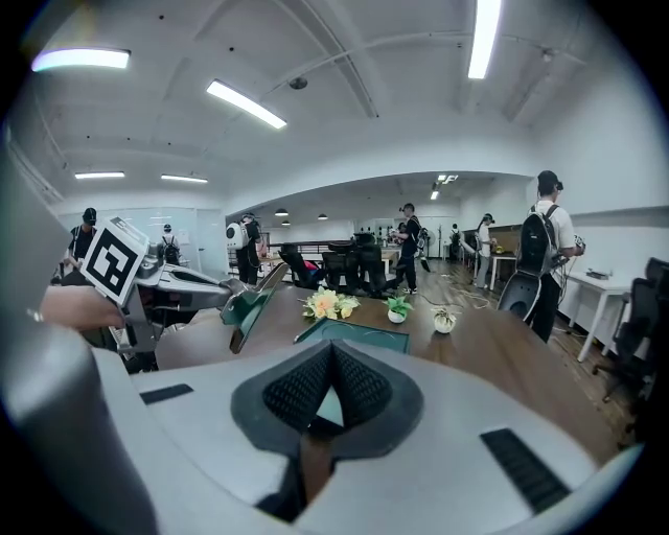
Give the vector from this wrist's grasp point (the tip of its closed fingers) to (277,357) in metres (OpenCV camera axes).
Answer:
(-0.026, 0.000, -0.028)

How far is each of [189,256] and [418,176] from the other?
619.2 cm

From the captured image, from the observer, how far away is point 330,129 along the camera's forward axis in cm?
261.6

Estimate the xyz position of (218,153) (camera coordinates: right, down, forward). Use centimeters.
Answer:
(-311.5, -297.6, 309.4)

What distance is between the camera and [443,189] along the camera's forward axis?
4102 mm

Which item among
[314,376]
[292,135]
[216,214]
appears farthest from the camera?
[216,214]

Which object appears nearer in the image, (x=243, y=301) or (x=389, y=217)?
(x=243, y=301)

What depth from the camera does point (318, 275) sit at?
2.601 meters

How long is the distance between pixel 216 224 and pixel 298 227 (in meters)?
2.846

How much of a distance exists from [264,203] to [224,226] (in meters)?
2.222

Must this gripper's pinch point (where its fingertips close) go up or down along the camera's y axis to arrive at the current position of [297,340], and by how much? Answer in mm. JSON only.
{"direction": "down", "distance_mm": 124}

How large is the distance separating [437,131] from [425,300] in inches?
112.20

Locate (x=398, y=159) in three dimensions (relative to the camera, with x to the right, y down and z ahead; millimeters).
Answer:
(1051, -1765, 2251)

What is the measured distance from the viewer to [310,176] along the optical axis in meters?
3.039

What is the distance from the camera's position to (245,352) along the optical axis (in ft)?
1.271

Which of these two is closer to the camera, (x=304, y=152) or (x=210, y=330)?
(x=210, y=330)

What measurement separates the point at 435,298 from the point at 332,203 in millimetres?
3834

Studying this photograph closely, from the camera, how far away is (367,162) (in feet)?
8.200

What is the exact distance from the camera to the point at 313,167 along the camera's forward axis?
2.978 meters

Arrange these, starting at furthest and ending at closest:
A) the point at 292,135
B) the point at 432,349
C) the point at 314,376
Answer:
the point at 292,135, the point at 432,349, the point at 314,376

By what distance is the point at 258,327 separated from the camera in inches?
20.72

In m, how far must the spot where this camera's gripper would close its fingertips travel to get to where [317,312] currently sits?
0.452

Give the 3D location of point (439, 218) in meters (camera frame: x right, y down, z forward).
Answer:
(3.296, -1.457, 4.390)

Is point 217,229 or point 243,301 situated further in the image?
point 217,229

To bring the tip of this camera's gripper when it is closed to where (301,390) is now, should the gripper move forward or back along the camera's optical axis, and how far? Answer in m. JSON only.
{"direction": "back", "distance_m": 0.032}

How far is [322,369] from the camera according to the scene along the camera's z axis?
0.093 m

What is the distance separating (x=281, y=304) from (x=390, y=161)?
2.781 metres
